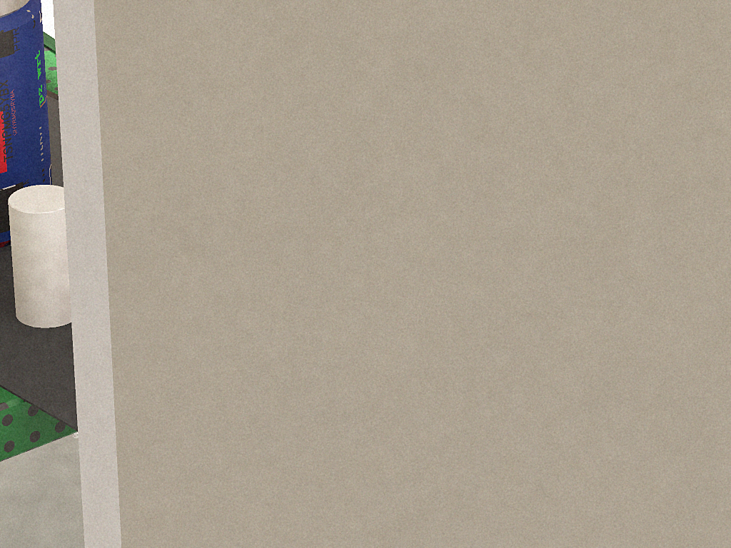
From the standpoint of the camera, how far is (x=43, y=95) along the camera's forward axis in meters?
1.284

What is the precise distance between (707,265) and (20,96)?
0.477 metres

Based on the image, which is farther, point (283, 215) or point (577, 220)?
point (577, 220)

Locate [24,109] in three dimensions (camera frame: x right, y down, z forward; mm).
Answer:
(-166, -80, 1268)

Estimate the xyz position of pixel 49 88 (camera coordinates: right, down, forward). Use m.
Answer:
(-0.179, -0.105, 1.477)

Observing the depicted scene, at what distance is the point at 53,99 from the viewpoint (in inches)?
56.66

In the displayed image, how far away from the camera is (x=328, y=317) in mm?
779

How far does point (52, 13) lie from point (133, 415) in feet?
2.741

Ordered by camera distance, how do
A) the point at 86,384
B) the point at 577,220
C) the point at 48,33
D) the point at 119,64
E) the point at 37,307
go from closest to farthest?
the point at 119,64
the point at 86,384
the point at 577,220
the point at 37,307
the point at 48,33

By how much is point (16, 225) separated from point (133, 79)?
512 mm

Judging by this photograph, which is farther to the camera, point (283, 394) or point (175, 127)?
point (283, 394)

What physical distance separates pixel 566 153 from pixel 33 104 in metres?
0.507

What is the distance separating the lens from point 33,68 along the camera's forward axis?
1267mm

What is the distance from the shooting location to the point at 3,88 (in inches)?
49.34

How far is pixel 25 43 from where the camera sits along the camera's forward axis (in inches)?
49.44

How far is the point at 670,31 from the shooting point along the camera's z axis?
32.80 inches

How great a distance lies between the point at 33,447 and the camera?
1178 mm
